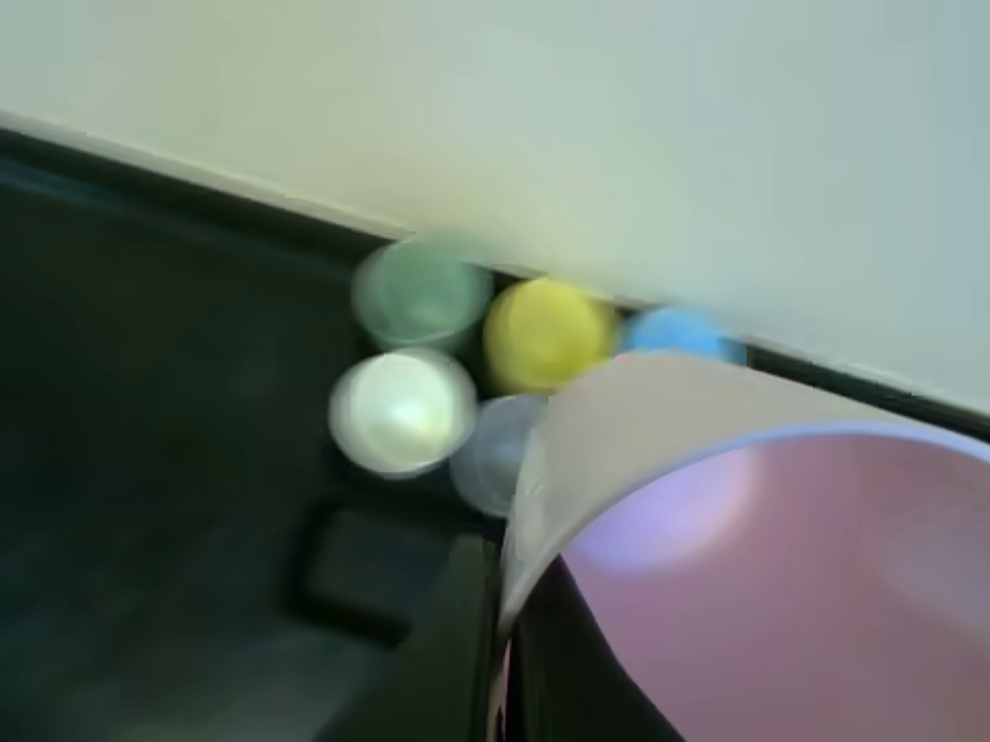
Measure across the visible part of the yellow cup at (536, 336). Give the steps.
True span ≈ 8.7 cm
Edge pixels: (489, 360), (603, 303)
Span in pixels = √((603 − 489)² + (360 − 303)²) = 127 px
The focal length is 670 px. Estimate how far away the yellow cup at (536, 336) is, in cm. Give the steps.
Depth = focal length × true span / span in pixels = 670 × 8.7 / 127 = 45.9 cm
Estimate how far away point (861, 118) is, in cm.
27.7
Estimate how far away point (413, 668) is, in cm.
6.4
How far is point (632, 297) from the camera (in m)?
0.440
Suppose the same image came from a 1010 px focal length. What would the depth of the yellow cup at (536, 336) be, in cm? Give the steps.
Depth = focal length × true span / span in pixels = 1010 × 8.7 / 127 = 69.2 cm
